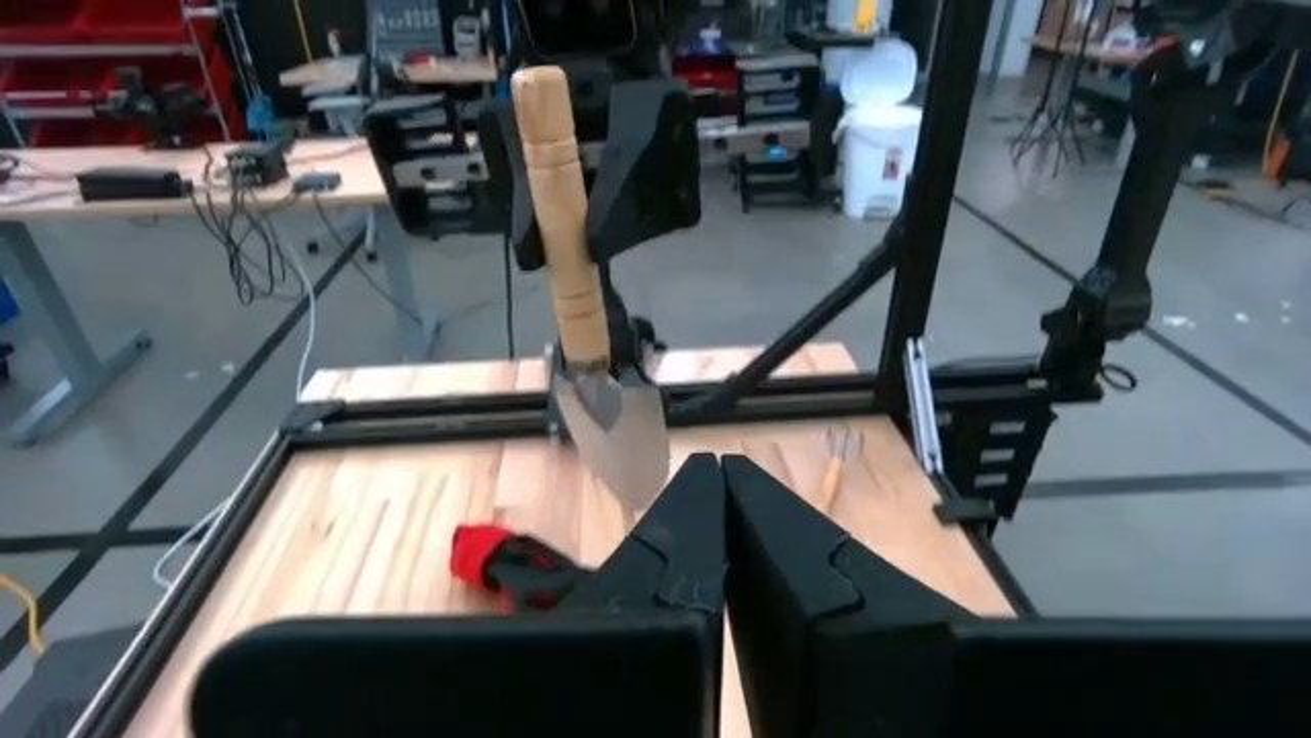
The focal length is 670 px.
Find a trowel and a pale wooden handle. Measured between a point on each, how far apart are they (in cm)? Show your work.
Trowel: at (607, 400), depth ≈ 24.2 cm
Pale wooden handle: at (539, 85), depth ≈ 18.6 cm
Gap across the image ≈ 9.2 cm
Depth gap = 24.2 - 18.6 = 5.6 cm
Distance = sqrt(gap across the image^2 + depth gap^2) = sqrt(9.2^2 + 5.6^2) = 10.8 cm
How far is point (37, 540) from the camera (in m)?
1.831
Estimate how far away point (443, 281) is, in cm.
323.1
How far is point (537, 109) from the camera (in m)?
0.190
